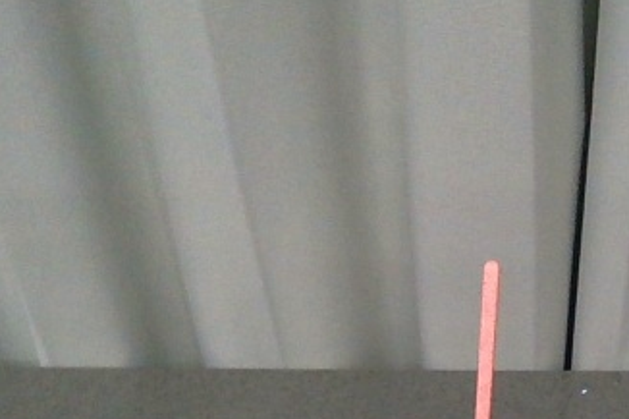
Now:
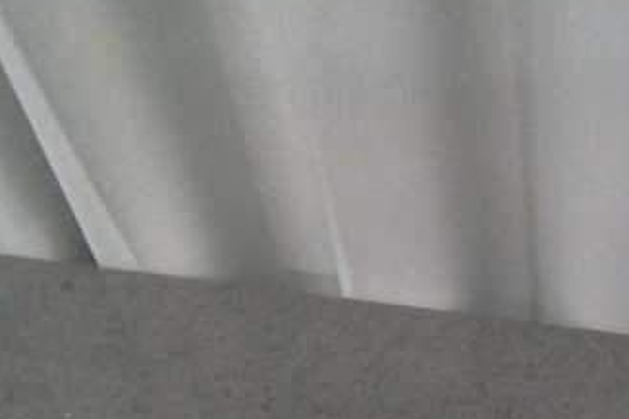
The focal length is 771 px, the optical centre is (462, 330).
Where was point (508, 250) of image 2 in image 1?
[167, 318]
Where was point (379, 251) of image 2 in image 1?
[63, 323]
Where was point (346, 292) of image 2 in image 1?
[41, 360]
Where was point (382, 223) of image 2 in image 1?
[63, 300]
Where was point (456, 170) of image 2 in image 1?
[115, 259]
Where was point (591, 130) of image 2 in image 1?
[195, 222]
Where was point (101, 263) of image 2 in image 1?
out of view
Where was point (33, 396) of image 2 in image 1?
out of view
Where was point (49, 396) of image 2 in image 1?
out of view
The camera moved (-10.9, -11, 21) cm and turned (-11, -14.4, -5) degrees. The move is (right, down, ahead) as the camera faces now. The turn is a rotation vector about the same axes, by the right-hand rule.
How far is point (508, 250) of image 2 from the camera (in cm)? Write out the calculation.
In image 1: (167, 318)
Lens distortion: small
Without the rotation = (167, 318) rotated by (11, 14.4, 5) degrees = (378, 156)
Disparity in x = 378 - 508 = -130 px
Pixels from centre = 378 - 462 = -84 px
Depth = (focal length * move right - pixels from centre * move ahead) / disparity = (771 * (-10.9) - (-84) * 21) / (-130) = (-8403.9 - (-1764)) / (-130) = -6639.9 / (-130) = 51.1 cm
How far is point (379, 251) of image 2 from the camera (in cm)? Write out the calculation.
In image 1: (63, 323)
Lens distortion: small
Without the rotation = (63, 323) rotated by (11, 14.4, 5) degrees = (287, 155)
Disparity in y = 155 - 251 = -96 px
Pixels from centre = 155 - 330 = -175 px
Depth = (focal length * move down - pixels from centre * move ahead) / disparity = (771 * (-11) - (-175) * 21) / (-96) = (-8481 - (-3675)) / (-96) = -4806 / (-96) = 50.1 cm
